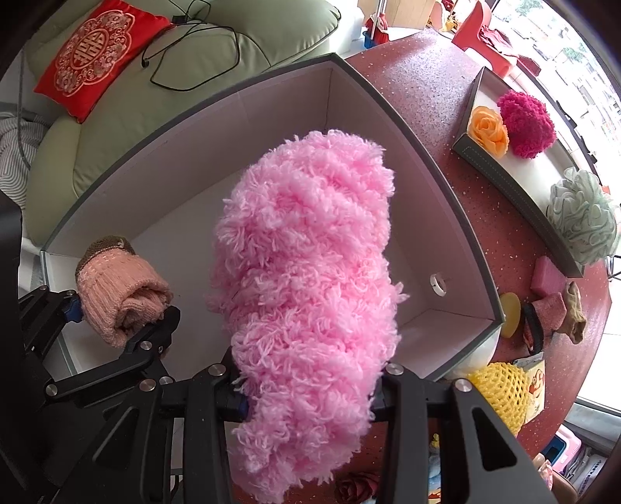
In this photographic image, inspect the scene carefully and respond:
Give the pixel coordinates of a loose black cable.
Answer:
(193, 50)

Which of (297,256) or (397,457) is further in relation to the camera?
(297,256)

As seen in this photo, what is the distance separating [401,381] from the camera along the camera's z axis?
6.9 cm

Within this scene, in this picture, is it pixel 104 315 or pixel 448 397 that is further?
pixel 104 315

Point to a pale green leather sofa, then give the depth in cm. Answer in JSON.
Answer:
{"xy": [163, 104], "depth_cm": 33.6}

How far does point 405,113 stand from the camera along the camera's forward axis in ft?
0.704

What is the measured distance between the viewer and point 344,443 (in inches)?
2.38

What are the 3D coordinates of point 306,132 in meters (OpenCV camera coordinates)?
(0.002, -0.125, 0.200)

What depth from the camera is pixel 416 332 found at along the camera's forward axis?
16.3 cm

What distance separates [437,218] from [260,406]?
0.132 m

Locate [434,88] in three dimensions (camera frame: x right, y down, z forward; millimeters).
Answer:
(172, -235, 217)

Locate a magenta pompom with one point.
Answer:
[525,124]

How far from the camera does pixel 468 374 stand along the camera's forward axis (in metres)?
0.139

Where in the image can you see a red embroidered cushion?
(95,50)

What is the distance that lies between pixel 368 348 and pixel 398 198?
0.408ft

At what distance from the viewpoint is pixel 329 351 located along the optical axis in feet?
0.217

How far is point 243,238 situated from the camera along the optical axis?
8.1 cm

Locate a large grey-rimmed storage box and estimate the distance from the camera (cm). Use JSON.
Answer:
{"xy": [458, 216], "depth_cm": 10.6}

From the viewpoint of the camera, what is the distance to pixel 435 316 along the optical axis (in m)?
0.169

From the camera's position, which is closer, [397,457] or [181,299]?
[397,457]

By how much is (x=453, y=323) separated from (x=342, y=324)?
0.116 meters

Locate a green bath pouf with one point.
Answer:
(582,215)

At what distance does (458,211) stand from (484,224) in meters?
0.151
